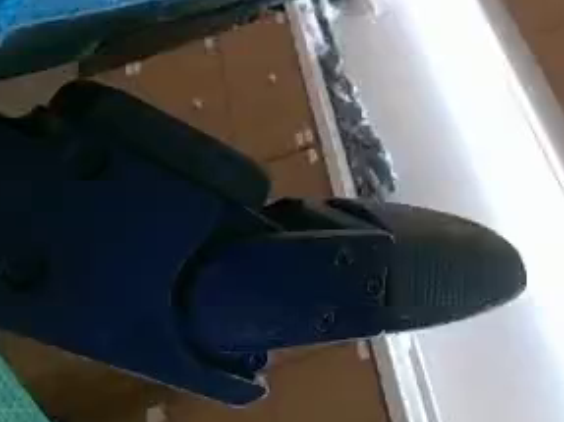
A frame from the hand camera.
[INFO] shallower of the point at (238,120) and the point at (511,364): The point at (511,364)
[INFO] the point at (390,103)/the point at (321,371) closer to camera: The point at (321,371)
[INFO] the point at (411,118) camera range: 270 centimetres
[INFO] the point at (301,18) depth value: 289 centimetres
[INFO] depth to the point at (506,34): 254 centimetres
